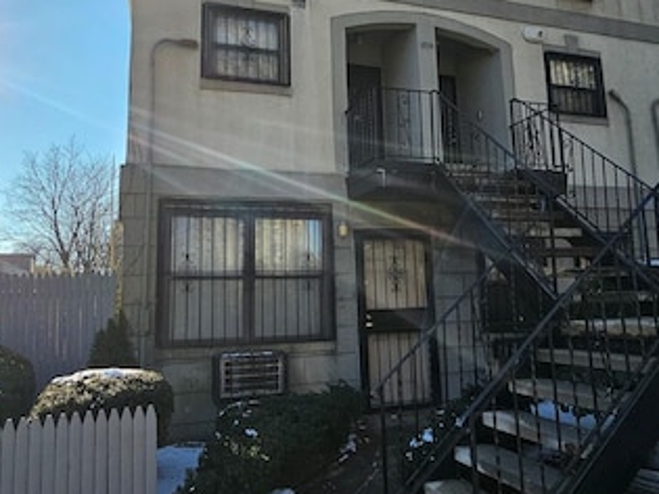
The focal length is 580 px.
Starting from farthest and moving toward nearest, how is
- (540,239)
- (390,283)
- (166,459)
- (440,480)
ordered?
1. (390,283)
2. (540,239)
3. (166,459)
4. (440,480)

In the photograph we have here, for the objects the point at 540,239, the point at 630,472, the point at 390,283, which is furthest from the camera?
the point at 390,283

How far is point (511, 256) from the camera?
653 centimetres

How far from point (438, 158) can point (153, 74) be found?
4.46 meters

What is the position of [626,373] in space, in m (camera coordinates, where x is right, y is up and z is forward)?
(1.97, -0.82, 3.86)

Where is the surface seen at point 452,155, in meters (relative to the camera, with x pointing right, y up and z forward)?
(2.07, 1.56, 9.56)

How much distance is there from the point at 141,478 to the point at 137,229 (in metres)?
4.06

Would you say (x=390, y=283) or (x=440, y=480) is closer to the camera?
(x=440, y=480)

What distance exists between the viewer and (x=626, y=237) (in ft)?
15.7

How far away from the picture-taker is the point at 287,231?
8.52 metres

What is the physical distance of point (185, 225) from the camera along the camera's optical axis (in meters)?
8.10

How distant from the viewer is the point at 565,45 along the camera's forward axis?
412 inches

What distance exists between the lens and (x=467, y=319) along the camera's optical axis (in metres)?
9.20

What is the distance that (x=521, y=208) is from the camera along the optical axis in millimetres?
8044

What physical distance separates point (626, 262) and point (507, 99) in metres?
6.12

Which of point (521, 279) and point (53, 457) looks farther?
point (521, 279)

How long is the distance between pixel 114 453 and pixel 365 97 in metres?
7.23

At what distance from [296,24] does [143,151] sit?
3.15 metres

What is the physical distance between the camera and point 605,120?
10.5 m

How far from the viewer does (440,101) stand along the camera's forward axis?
9.87 meters

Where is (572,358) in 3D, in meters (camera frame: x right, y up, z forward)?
(1.88, -0.84, 4.49)

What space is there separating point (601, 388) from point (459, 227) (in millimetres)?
5090

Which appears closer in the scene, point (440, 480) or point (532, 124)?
point (440, 480)
